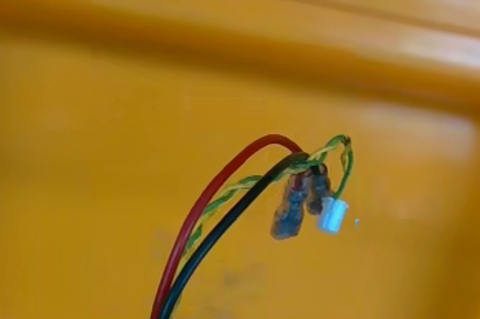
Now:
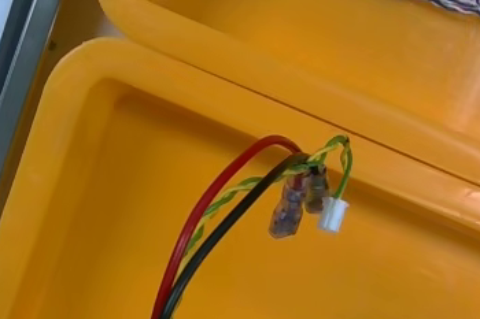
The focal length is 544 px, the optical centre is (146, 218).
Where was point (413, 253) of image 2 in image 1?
[284, 111]
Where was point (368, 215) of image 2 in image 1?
[227, 81]
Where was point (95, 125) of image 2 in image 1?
out of view
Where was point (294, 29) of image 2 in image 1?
out of view
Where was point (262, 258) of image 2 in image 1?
[131, 150]
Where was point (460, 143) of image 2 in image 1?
out of view
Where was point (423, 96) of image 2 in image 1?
out of view
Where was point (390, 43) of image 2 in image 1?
out of view
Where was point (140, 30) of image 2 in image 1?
out of view
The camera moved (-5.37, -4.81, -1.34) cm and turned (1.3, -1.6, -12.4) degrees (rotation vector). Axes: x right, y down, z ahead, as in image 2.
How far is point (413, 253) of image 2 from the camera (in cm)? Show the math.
In image 1: (284, 111)
Lens distortion: small
With the camera's turn undone = (284, 111) rotated by (-1.3, 1.6, 12.4) degrees = (318, 157)
Shift in y = 157 - 253 = -96 px
Pixels from centre = 157 - 218 = -61 px
Depth = (focal length * move down - pixels from centre * move ahead) / shift = (544 * (-4.81) - (-61) * (-1.34)) / (-96) = (-2616.64 - 81.74) / (-96) = -2698.38 / (-96) = 28.1 cm
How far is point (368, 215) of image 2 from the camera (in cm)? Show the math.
In image 1: (227, 81)
Lens distortion: small
With the camera's turn undone = (227, 81) rotated by (-1.3, 1.6, 12.4) degrees = (268, 115)
Shift in x = 268 - 368 = -100 px
Pixels from centre = 268 - 146 = 122 px
Depth = (focal length * move right - pixels from centre * move ahead) / shift = (544 * (-5.37) - 122 * (-1.34)) / (-100) = (-2921.28 - (-163.48)) / (-100) = -2757.8 / (-100) = 27.6 cm
